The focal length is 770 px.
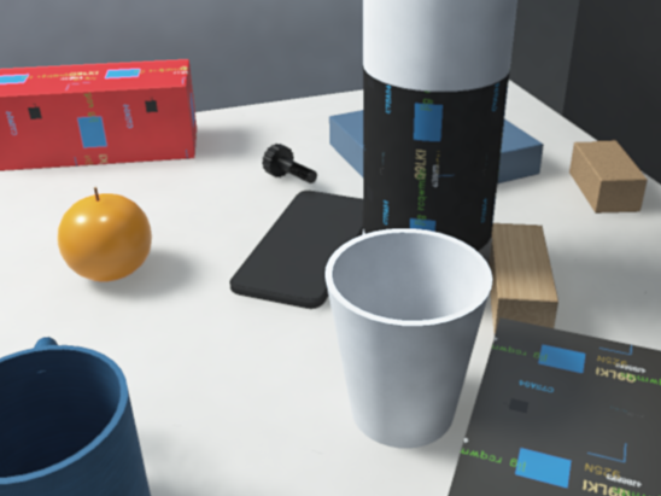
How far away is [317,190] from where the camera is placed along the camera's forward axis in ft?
2.13

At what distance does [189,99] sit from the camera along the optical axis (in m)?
0.70

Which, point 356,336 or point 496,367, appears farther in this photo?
point 496,367

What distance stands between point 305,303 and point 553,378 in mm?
173

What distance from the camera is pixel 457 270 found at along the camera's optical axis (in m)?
0.41

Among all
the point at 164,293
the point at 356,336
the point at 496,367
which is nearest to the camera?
the point at 356,336

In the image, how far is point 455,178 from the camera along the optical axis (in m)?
0.45

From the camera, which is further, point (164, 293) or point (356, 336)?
point (164, 293)

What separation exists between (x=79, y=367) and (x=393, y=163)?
211mm

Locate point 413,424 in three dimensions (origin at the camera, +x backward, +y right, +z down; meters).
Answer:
(-0.397, 0.043, 0.091)

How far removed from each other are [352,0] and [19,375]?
747mm

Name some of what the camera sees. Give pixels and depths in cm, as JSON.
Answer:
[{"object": "bolt", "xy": [285, 164], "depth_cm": 65.2}, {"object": "box", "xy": [607, 176], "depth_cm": 59.6}, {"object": "phone", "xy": [299, 250], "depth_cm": 55.8}]

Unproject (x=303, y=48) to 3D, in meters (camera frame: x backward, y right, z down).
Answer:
(-0.993, -0.035, -0.259)

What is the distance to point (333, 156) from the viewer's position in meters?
0.70

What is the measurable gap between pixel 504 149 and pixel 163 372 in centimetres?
34.3

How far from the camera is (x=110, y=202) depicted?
522 millimetres

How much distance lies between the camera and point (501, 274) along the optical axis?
48.8 cm

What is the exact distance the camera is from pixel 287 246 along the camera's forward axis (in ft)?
1.84
